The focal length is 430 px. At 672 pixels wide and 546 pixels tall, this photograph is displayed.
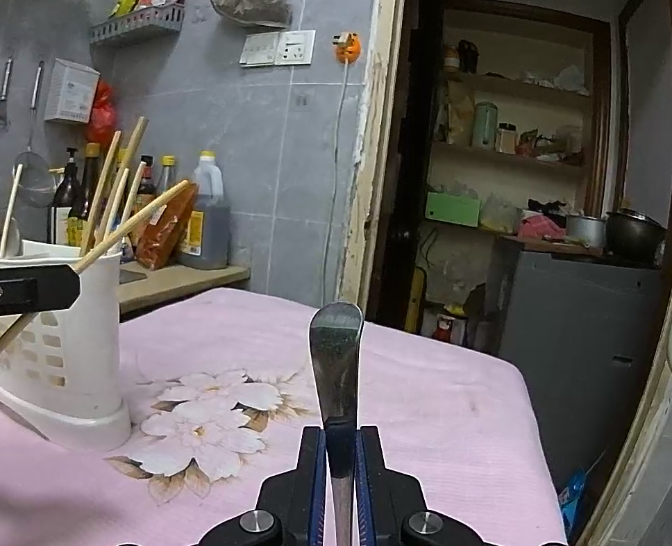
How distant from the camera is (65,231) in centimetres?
83.6

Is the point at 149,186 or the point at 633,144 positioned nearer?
the point at 149,186

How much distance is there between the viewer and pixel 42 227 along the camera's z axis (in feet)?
2.93

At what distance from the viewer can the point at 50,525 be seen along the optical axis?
0.16 metres

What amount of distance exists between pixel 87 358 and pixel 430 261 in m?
1.97

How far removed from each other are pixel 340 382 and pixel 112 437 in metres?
0.21

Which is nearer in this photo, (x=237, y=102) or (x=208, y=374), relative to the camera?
(x=208, y=374)

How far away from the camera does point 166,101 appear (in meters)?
0.96

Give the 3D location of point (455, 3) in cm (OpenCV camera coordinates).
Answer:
(60.3, -140.4, 182.2)

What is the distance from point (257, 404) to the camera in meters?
0.34

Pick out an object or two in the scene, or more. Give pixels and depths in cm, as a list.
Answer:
- pink floral cloth (214, 420): 29.7 cm
- caddy (61, 344): 22.4 cm
- metal spoon (337, 365): 11.1 cm

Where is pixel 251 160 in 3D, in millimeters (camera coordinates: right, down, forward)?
(-183, -249, 907)

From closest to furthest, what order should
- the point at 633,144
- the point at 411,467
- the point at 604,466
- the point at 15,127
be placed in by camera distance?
the point at 411,467, the point at 15,127, the point at 604,466, the point at 633,144

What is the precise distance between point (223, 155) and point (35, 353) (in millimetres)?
771

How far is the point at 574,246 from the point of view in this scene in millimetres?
1109

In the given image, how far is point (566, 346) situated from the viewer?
3.512 ft

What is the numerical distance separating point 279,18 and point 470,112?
4.582 feet

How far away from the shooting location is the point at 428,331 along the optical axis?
1928 mm
